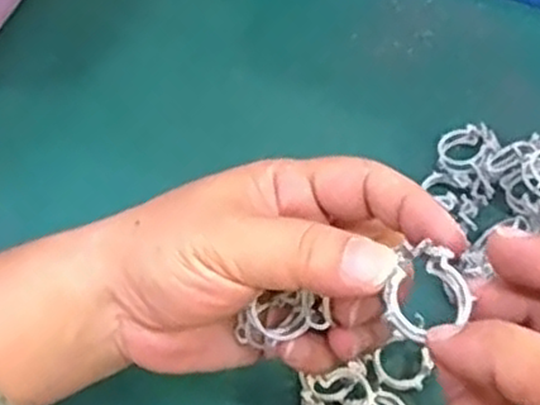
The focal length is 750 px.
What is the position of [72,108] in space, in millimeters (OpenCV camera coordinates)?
(-111, -53, 413)

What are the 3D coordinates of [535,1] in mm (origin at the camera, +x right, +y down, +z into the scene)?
(158, -120, 449)

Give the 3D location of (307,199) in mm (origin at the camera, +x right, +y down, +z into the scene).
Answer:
(13, -2, 267)

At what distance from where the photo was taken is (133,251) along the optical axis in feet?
0.83

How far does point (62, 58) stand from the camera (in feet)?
1.39

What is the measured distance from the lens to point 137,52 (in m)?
0.43

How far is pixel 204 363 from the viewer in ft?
0.92

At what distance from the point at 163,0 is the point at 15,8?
0.295 feet

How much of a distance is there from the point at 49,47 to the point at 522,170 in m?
0.27

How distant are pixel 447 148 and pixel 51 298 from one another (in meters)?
0.23

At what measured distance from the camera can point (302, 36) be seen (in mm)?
438

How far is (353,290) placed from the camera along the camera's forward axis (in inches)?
9.10

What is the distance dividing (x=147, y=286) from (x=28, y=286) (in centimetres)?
4.8

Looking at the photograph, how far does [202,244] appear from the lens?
0.791ft

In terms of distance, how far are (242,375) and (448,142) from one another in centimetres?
16.1

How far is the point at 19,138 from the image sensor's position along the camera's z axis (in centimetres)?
40.3

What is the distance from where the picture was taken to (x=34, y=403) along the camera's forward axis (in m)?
0.28

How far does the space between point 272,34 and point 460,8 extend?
11.6cm
